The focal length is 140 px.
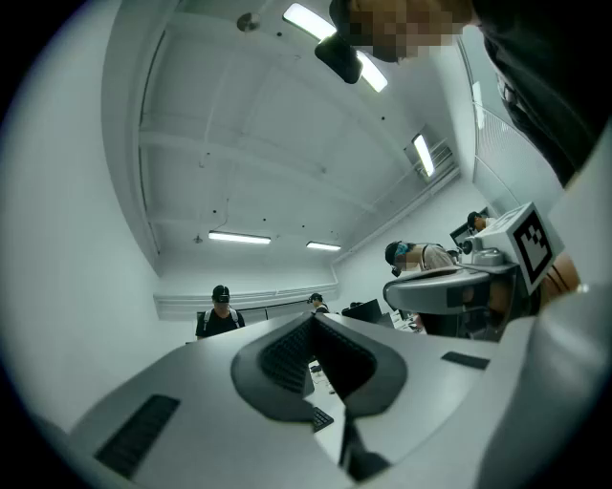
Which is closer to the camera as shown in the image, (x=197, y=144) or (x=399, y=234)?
(x=197, y=144)

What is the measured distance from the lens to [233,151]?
5.438 feet

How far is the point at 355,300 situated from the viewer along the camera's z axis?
161.71 inches

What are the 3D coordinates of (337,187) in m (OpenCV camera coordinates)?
(0.615, -1.131, 2.804)

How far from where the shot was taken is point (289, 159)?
2165 mm

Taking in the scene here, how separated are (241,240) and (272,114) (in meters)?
2.109

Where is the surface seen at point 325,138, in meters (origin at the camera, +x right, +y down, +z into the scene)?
(0.297, -1.686, 1.999)

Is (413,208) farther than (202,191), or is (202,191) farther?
(413,208)

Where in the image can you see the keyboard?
(322, 417)

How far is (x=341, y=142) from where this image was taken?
212.2cm

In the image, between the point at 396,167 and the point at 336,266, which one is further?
the point at 336,266

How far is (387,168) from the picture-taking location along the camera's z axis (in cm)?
275.4

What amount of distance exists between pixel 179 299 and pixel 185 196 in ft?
6.722

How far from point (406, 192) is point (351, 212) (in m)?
1.615

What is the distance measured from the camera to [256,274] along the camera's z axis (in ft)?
11.753

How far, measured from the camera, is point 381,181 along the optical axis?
304.0 centimetres

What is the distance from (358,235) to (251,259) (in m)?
3.258

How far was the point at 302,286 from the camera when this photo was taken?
4112 mm
